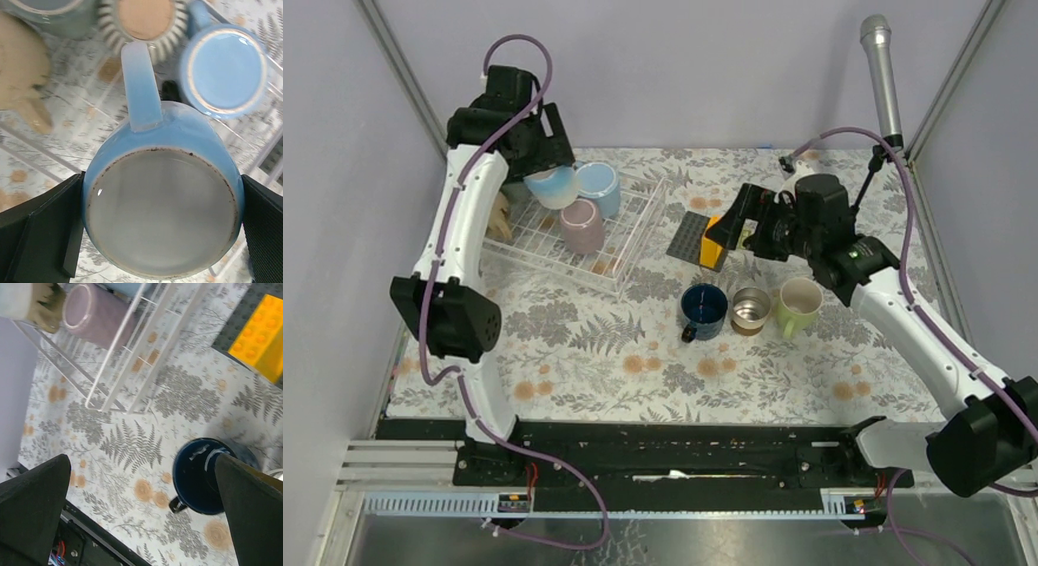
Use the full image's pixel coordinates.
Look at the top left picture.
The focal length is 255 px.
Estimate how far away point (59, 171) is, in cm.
38.8
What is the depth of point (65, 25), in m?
0.254
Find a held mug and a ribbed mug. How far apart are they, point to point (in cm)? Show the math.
Held mug: pixel (163, 206), depth ≈ 11.0 cm
Ribbed mug: pixel (143, 24), depth ≈ 26.1 cm
Gap in the image plane ≈ 15.2 cm
Depth gap = 26.1 - 11.0 = 15.1 cm
Straight-line distance = √(gap in the image plane² + depth gap²) = √(15.2² + 15.1²) = 21.4 cm
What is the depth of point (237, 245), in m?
0.462
